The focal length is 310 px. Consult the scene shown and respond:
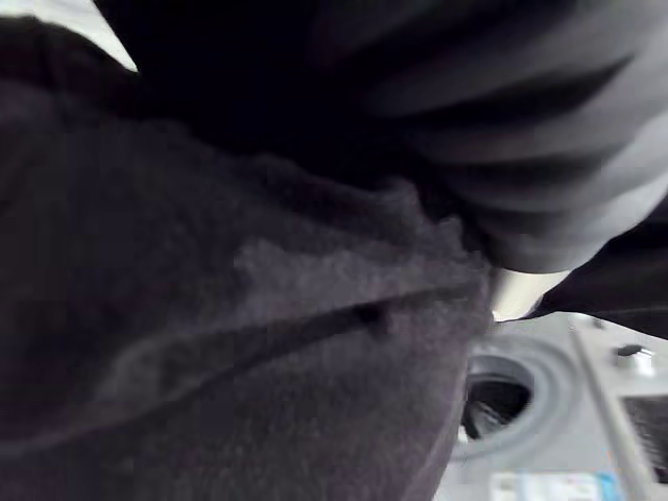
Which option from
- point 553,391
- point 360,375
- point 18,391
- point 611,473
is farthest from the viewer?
point 553,391

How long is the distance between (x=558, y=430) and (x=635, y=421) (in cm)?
9.4

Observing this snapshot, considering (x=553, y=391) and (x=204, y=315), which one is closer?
(x=204, y=315)

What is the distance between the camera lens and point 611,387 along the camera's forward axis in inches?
18.98

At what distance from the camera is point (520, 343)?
686 millimetres

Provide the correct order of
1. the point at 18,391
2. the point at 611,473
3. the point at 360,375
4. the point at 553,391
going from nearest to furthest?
the point at 18,391 < the point at 360,375 < the point at 611,473 < the point at 553,391

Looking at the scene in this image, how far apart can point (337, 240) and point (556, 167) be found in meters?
0.048

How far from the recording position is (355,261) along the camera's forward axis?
6.7cm

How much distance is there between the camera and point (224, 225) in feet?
0.178

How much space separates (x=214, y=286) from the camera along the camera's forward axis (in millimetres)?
51

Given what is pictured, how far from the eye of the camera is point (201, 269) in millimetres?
51

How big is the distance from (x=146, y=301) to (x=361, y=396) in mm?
41

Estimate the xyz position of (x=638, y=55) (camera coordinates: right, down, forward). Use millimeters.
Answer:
(54, -37, 55)

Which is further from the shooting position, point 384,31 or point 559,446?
point 559,446

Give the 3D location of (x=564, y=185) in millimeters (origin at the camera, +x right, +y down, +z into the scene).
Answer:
(47, -16, 67)

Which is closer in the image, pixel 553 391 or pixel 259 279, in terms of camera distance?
pixel 259 279

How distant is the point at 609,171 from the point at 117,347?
3.58 inches

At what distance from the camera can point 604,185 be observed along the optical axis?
0.213 ft

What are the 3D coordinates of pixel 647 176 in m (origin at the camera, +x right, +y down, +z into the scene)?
(0.078, -0.021, 0.079)

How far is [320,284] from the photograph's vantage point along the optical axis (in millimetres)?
60

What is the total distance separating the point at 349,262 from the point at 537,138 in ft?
0.134

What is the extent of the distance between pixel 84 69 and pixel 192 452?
81 millimetres

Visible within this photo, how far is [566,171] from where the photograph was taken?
0.064m
